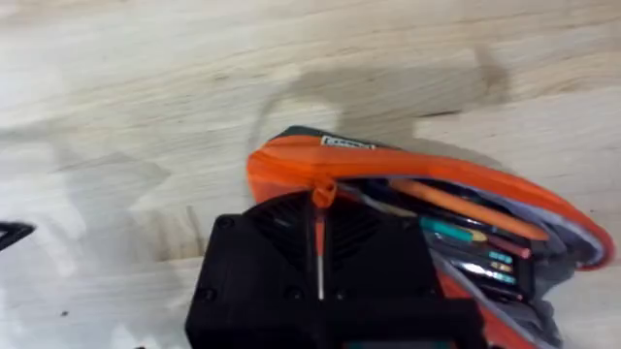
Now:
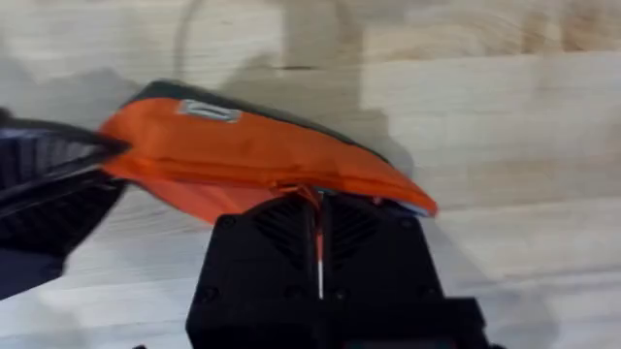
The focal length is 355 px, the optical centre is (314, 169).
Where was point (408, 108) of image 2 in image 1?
[569, 143]
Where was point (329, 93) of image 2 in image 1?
[477, 135]
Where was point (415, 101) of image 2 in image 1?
[576, 135]
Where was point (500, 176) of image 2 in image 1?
out of view
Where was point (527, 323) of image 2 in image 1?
out of view
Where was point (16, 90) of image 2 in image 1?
[190, 157]
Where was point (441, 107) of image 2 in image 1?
[608, 139]
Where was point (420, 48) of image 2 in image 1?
[574, 80]
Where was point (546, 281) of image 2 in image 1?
out of view
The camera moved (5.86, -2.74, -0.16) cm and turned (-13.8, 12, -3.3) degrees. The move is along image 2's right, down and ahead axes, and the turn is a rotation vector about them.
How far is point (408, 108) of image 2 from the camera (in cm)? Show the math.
Match in image 1: (569, 143)
Lens distortion: small
Without the rotation = (569, 143) rotated by (13.8, -12, 3.3) degrees = (480, 74)
Shift in x = 480 - 408 = 72 px
Pixels from centre = 480 - 314 = 166 px
Depth = (focal length · move right - pixels from centre · move ahead) / shift = (355 · 5.86 - 166 · (-0.16)) / 72 = (2080.3 - (-26.56)) / 72 = 2106.86 / 72 = 29.3 cm
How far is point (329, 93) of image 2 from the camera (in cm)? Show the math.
Match in image 1: (477, 135)
Lens distortion: small
Without the rotation = (477, 135) rotated by (13.8, -12, 3.3) degrees = (403, 58)
Shift in x = 403 - 329 = 74 px
Pixels from centre = 403 - 314 = 89 px
Depth = (focal length · move right - pixels from centre · move ahead) / shift = (355 · 5.86 - 89 · (-0.16)) / 74 = (2080.3 - (-14.24)) / 74 = 2094.54 / 74 = 28.3 cm
